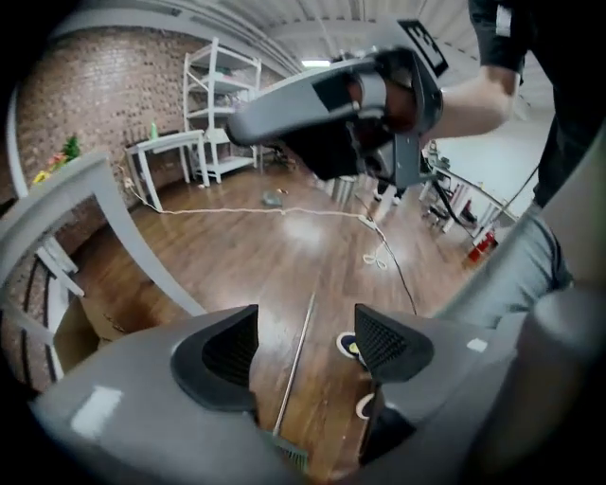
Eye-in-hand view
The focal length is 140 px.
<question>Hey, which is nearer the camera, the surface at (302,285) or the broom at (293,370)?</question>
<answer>the broom at (293,370)</answer>
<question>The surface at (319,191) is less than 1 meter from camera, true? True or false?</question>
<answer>false</answer>
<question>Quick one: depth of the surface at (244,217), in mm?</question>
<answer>1206 millimeters</answer>
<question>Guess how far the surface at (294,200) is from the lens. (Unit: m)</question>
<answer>1.542 meters</answer>
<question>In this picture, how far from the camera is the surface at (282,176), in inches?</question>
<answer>83.3 inches</answer>
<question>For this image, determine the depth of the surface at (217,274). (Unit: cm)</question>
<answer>75.9 centimeters</answer>
